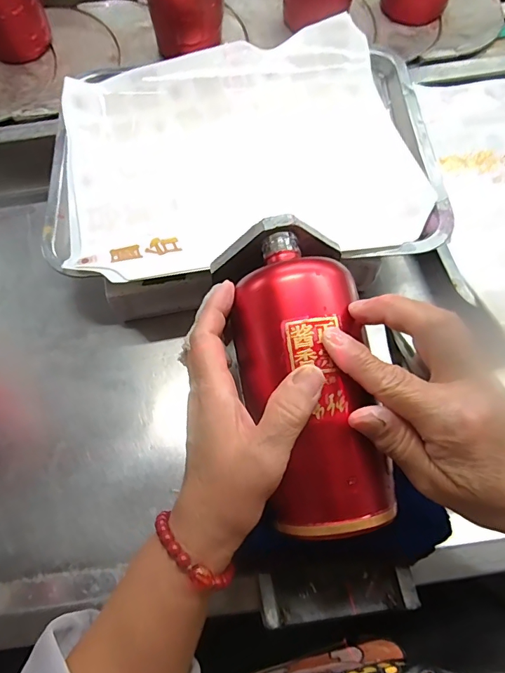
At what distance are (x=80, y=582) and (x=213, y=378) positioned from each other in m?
0.208

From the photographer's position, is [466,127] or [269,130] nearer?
[269,130]

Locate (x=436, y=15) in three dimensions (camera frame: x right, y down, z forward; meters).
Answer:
(0.206, -0.361, 0.535)

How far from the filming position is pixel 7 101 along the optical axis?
19.44 inches

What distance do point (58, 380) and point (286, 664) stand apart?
0.999ft

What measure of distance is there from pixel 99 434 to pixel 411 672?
27.3 cm

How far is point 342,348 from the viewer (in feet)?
0.788

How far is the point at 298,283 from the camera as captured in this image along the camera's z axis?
0.915 ft

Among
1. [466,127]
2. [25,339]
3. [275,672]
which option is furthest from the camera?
[466,127]

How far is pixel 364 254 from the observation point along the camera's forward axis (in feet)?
1.223

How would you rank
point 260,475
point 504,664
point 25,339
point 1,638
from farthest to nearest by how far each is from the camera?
point 25,339, point 1,638, point 504,664, point 260,475

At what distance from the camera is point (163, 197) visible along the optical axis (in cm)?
41.1

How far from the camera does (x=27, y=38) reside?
0.508 meters

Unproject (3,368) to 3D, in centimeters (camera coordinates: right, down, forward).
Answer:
(-23.6, 3.1, 39.1)

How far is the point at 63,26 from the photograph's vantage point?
54.4 centimetres

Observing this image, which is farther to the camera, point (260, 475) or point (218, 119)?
point (218, 119)

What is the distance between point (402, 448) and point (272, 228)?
0.533ft

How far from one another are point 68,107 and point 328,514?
0.446 m

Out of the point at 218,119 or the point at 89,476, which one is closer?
the point at 89,476

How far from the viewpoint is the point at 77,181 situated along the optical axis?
0.405m

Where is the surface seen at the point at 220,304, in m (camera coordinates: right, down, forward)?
(-0.020, -0.019, 0.269)

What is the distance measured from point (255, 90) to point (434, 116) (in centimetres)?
20.0

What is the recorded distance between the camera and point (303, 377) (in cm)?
23.5
